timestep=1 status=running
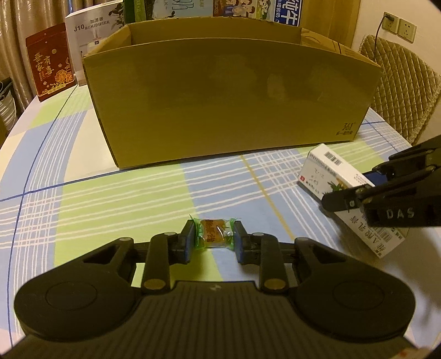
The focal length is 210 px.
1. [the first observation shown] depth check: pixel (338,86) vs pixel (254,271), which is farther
pixel (338,86)
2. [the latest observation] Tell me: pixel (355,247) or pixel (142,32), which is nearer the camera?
pixel (355,247)
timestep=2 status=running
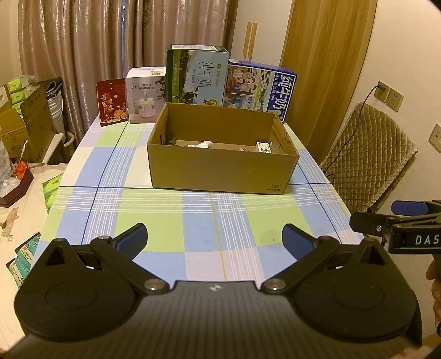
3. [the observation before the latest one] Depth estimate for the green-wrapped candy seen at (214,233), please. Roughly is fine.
~150 mm
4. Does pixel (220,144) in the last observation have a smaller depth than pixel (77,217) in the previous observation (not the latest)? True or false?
false
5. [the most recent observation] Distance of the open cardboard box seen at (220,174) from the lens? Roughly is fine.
~463 mm
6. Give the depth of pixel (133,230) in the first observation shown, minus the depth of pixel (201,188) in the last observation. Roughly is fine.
-329 mm
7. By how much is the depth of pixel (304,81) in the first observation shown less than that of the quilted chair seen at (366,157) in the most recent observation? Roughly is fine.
618 mm
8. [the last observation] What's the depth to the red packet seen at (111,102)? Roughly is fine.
~623 mm
